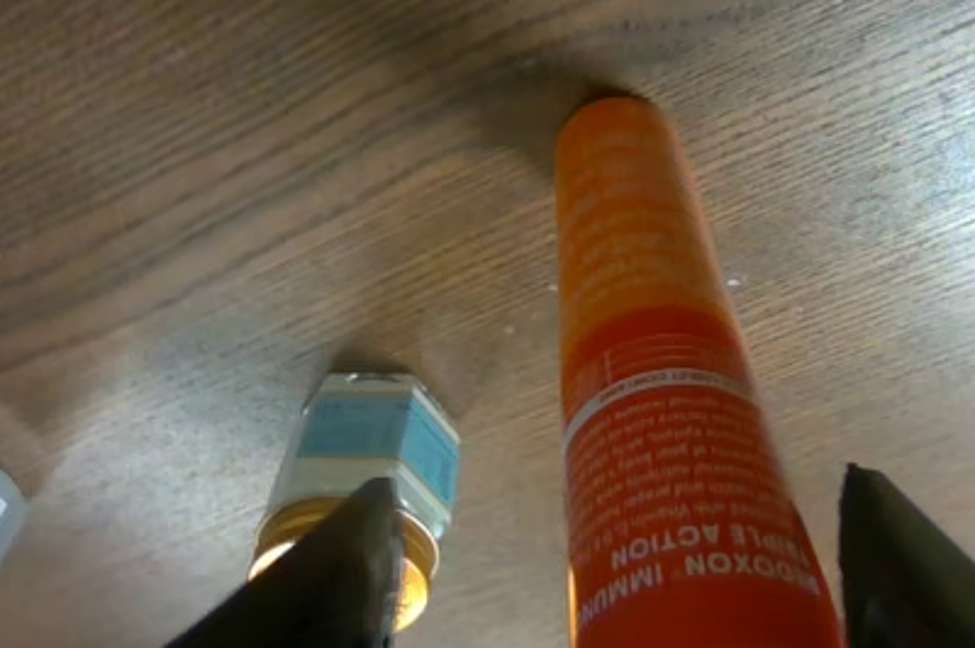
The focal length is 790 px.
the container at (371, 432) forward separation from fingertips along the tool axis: 7.6 cm
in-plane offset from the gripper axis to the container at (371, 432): Left: 5.1 cm, then down: 4.8 cm
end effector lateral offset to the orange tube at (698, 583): Right: 1.0 cm
